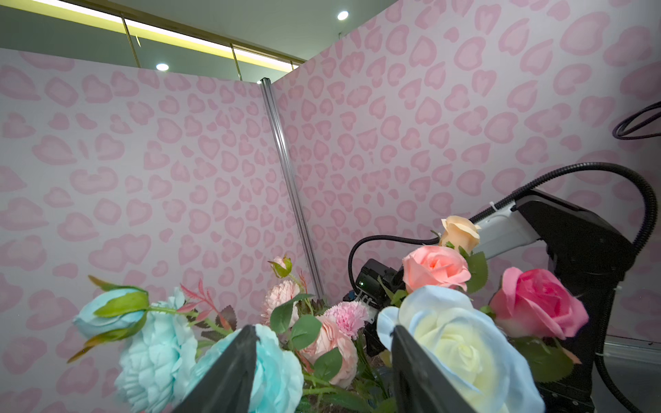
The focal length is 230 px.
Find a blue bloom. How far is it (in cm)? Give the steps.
Location: (157, 359)
Endpoints: (120, 356), (191, 370)
Apparent size = √((191 − 120)² + (370 − 356)²) = 72 px
Real size ≈ 4.3 cm
Distance from the camera = focal length × real size ÷ apparent size = 230 × 4.3 ÷ 72 = 13.7 cm
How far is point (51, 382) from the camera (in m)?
0.454
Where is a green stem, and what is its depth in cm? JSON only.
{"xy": [322, 390], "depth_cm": 23.0}
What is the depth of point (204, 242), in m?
0.722
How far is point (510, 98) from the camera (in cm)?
56.9
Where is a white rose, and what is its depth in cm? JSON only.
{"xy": [458, 334], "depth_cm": 14.8}
